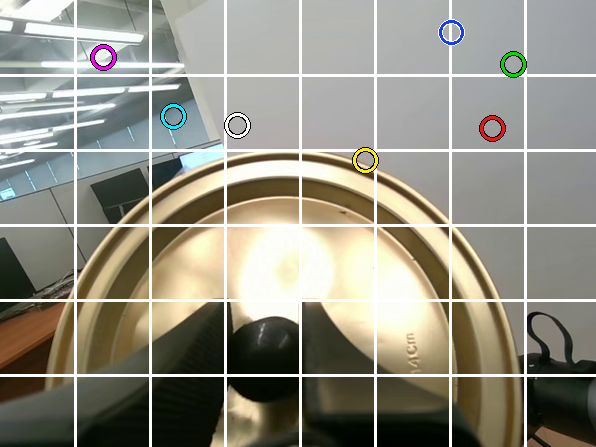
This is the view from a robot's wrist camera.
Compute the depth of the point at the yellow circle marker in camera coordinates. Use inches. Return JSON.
{"result_in": 23.3}
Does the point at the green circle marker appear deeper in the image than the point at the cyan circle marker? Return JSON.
{"result": false}
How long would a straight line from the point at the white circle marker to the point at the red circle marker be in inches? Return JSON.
{"result_in": 16.4}
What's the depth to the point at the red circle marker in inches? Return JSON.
{"result_in": 19.9}
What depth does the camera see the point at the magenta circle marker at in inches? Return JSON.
{"result_in": 166.8}
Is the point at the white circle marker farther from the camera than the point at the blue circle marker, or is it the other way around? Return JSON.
{"result": "point at the white circle marker"}
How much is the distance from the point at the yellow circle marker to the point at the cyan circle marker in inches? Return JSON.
{"result_in": 178.4}
